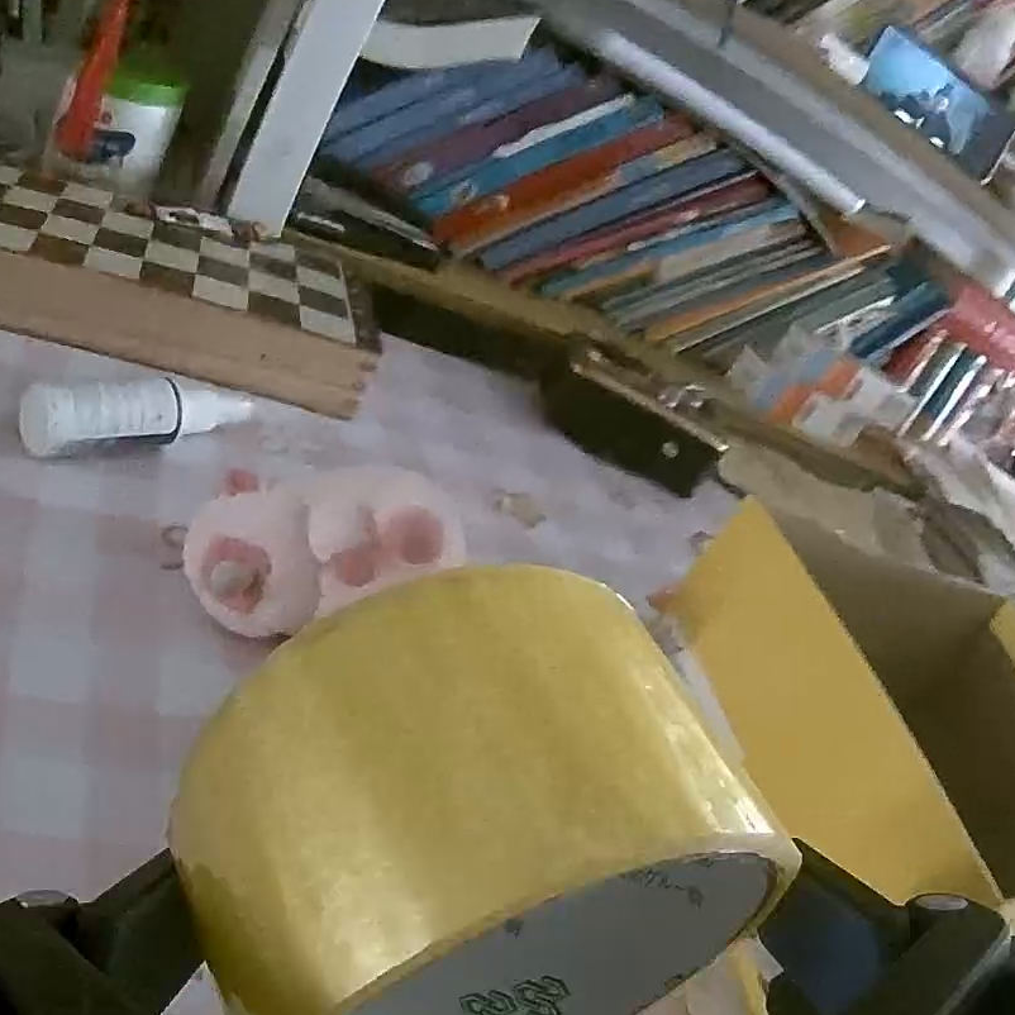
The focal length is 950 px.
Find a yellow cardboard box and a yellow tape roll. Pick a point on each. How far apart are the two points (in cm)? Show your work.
Yellow cardboard box: pixel (837, 690), depth: about 34.1 cm
Yellow tape roll: pixel (463, 827), depth: about 9.1 cm
Offset in the image plane: about 13.4 cm
Depth offset = 34.1 - 9.1 = 25.0 cm
Straight-line distance = sqrt(offset in the image plane^2 + depth offset^2) = sqrt(13.4^2 + 25.0^2) = 28.4 cm
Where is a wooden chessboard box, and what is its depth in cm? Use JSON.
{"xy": [0, 244], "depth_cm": 40.6}
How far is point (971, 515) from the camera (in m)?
0.823
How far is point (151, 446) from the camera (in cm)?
42.3
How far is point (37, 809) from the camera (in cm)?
26.6
